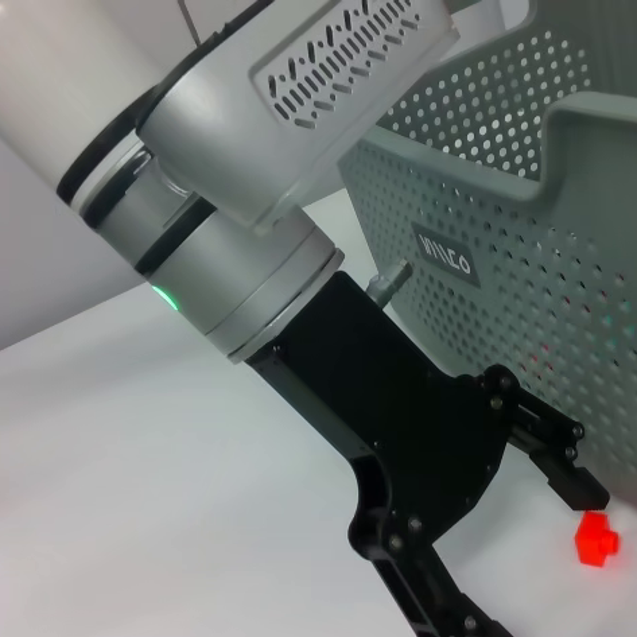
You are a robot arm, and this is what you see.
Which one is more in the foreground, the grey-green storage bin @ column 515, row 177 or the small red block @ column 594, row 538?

grey-green storage bin

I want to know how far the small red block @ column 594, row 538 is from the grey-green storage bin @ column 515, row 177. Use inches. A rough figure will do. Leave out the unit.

6

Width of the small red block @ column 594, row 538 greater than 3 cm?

No

